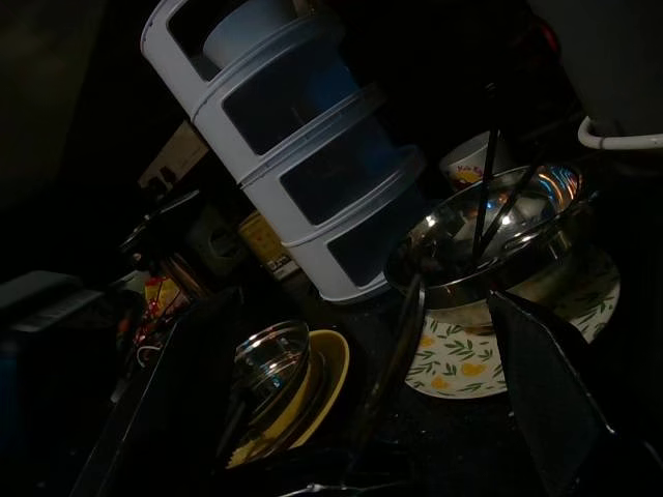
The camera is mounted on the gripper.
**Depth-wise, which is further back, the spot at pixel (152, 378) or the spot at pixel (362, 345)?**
The spot at pixel (362, 345).

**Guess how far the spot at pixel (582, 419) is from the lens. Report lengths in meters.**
0.067 meters.

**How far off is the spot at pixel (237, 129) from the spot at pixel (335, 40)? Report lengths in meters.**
0.187 meters.

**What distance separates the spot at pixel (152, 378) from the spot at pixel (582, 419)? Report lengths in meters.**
0.070 meters.

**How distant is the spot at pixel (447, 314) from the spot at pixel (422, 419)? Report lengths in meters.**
0.079 meters.

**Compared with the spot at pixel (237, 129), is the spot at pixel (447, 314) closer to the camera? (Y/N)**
Y.

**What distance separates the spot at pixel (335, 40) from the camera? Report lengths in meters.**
0.541 meters.

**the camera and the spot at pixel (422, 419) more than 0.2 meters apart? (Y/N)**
Y.

